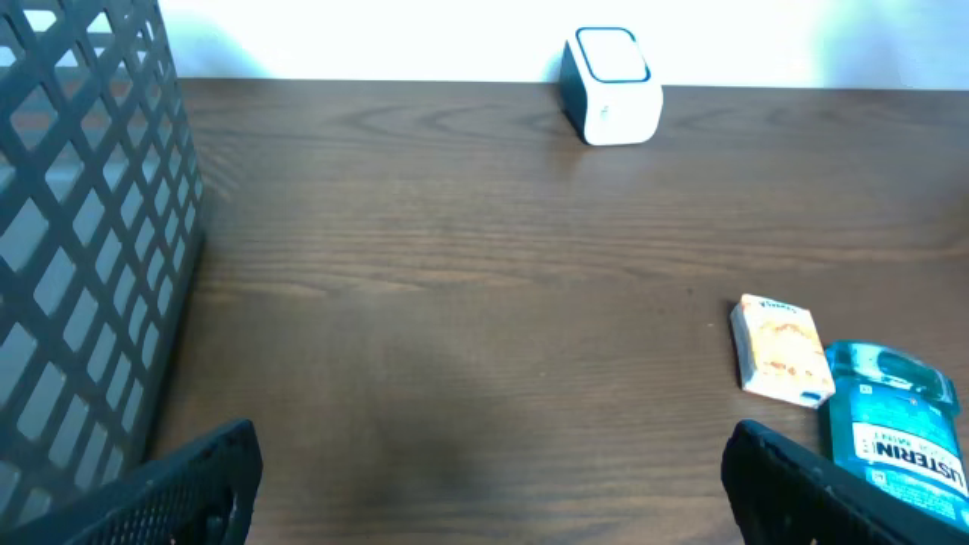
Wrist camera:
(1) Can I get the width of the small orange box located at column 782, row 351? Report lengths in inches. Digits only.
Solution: 2.3
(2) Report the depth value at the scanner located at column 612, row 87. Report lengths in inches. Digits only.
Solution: 19.5
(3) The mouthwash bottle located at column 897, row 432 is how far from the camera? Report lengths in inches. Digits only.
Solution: 11.3
